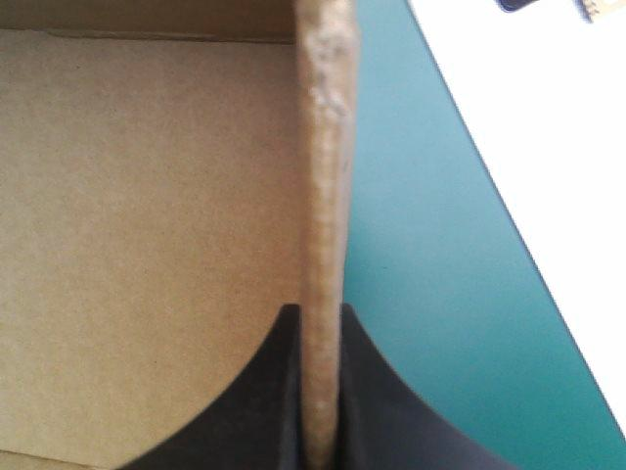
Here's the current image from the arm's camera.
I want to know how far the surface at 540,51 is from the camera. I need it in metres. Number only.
0.422
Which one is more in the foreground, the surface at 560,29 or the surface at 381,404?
surface at 381,404
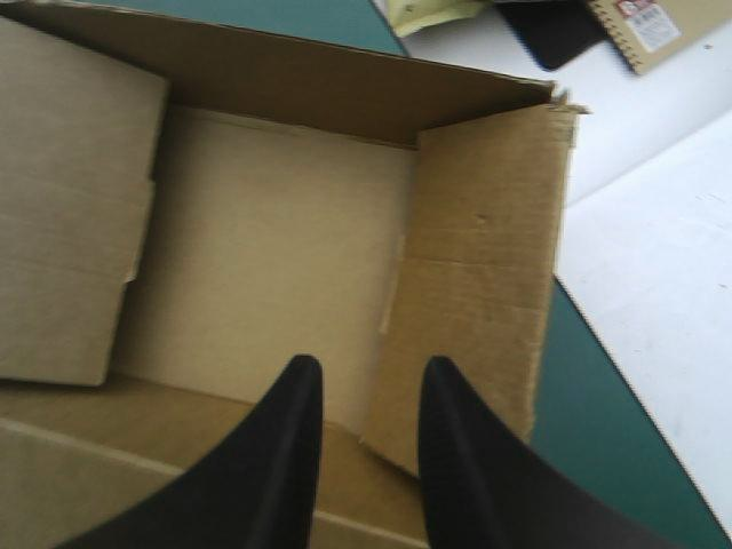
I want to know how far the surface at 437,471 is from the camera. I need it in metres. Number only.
0.098
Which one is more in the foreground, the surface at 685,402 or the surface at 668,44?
surface at 685,402
